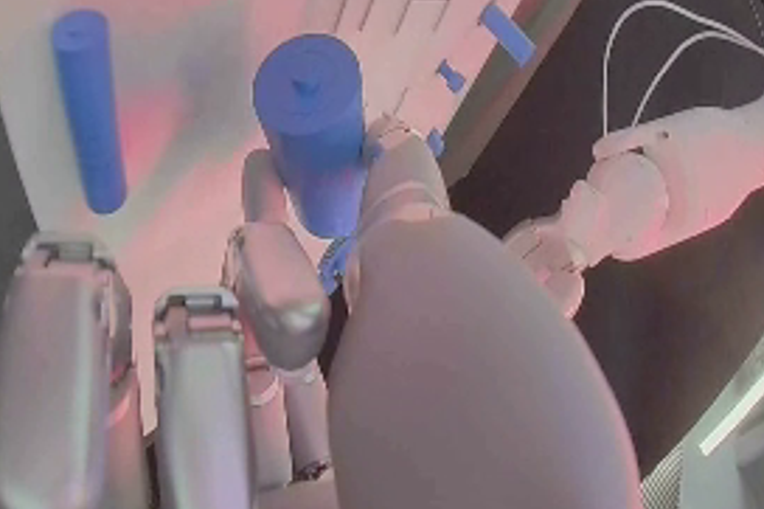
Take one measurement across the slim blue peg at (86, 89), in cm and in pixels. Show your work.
True size: about 4.7 cm
Endpoints: (77, 9), (100, 211)
Apparent size = sqrt((100 - 77)^2 + (211 - 9)^2) = 203 px
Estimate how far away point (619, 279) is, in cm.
78.7
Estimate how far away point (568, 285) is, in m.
0.35
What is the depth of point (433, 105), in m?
0.31
